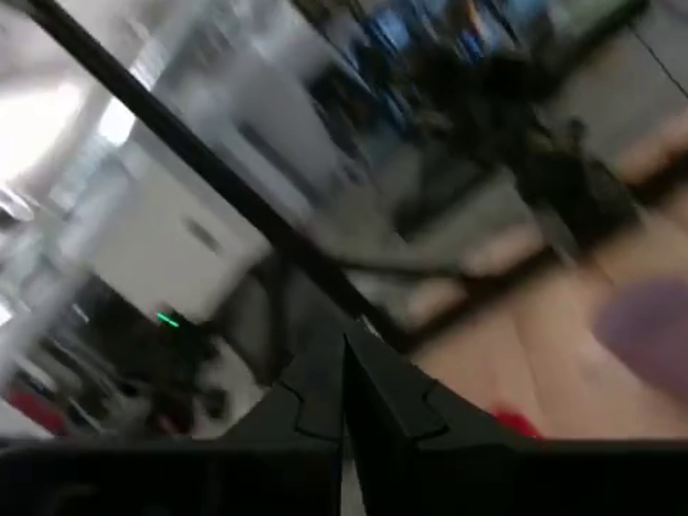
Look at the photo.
range to the spot at <69, 138>: 4.7m
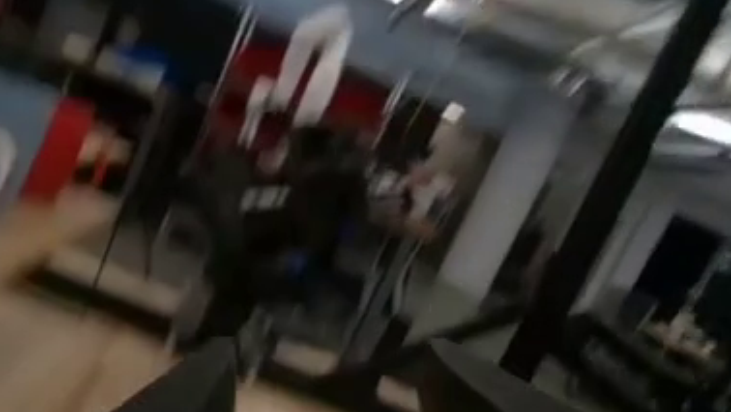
range to the spot at <488, 229>: 4.9m
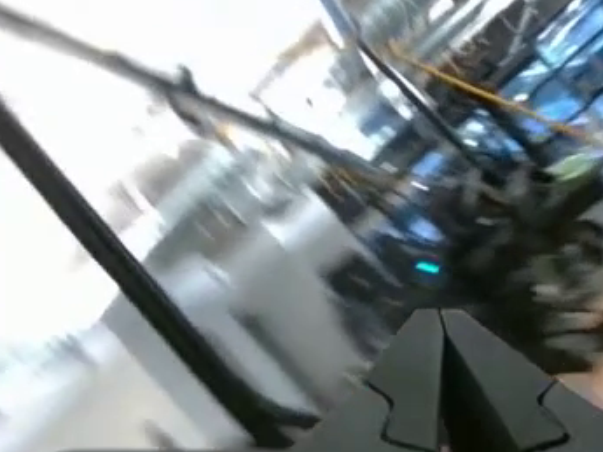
range to the spot at <226, 276>: 4.9m
